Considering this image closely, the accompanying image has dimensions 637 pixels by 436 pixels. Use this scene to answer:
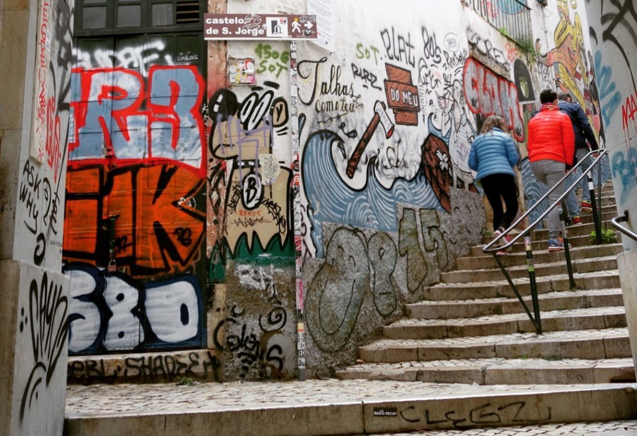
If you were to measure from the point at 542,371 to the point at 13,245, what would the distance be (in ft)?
13.1

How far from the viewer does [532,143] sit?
800cm

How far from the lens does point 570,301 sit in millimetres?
6293

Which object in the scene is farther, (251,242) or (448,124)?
(448,124)

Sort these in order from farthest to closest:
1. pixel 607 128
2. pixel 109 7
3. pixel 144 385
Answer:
pixel 109 7
pixel 144 385
pixel 607 128

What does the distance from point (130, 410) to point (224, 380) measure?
5.94 feet

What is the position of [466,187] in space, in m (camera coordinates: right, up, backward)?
(2.30, 0.47, -9.31)

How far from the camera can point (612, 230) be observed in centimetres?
766

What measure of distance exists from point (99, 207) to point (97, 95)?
1.31 metres

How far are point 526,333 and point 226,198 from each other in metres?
3.40

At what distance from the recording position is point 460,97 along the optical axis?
959 centimetres

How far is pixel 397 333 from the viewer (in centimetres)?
694

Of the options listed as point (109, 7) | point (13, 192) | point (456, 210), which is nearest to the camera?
point (13, 192)

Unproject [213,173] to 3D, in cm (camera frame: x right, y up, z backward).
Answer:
(-115, 48, -659)

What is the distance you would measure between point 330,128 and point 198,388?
11.0 feet

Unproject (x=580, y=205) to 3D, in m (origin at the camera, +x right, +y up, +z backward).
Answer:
(4.46, 0.21, -10.25)

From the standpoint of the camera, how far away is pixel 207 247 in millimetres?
6445

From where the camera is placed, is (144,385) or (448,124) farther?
(448,124)

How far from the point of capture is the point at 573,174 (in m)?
8.16

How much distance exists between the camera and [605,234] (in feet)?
24.9

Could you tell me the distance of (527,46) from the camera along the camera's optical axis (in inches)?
474

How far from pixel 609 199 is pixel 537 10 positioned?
17.9 feet

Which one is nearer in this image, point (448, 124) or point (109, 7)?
point (109, 7)
